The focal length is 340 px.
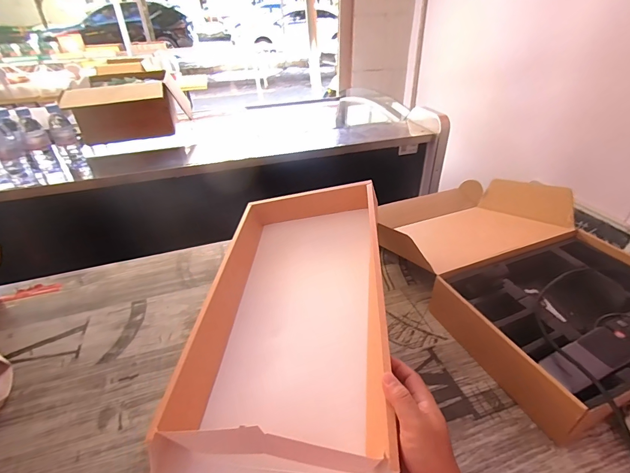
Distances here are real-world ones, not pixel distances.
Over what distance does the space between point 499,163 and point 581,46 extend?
0.534 meters

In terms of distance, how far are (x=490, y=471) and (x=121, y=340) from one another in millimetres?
587

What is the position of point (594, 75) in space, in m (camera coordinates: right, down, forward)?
(1.002, -0.577, 1.208)

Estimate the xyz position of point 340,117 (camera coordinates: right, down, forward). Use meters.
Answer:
(0.167, -0.764, 2.166)

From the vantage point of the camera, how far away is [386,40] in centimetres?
214.5

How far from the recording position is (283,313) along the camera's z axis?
555 mm

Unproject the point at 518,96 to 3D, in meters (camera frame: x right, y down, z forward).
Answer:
(0.893, -0.614, 1.479)

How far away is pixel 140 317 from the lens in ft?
2.079

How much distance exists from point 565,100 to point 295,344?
1471mm

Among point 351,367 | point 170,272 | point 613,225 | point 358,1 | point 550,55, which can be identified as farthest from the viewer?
point 358,1

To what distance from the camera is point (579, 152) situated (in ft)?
4.343

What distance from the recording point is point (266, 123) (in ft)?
7.546

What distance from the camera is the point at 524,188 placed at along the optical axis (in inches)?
30.97

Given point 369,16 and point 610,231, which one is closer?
point 610,231

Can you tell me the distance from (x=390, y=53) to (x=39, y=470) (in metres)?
2.438

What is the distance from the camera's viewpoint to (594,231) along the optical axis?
4.090ft

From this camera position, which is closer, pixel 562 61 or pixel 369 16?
pixel 562 61

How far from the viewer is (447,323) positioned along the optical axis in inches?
22.83

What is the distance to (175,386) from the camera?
1.435ft

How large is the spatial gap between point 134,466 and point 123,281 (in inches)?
15.65

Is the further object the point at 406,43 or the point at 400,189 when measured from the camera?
the point at 406,43

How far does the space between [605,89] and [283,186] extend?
3.894ft

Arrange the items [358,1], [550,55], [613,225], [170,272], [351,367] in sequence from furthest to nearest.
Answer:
[358,1] → [550,55] → [613,225] → [170,272] → [351,367]
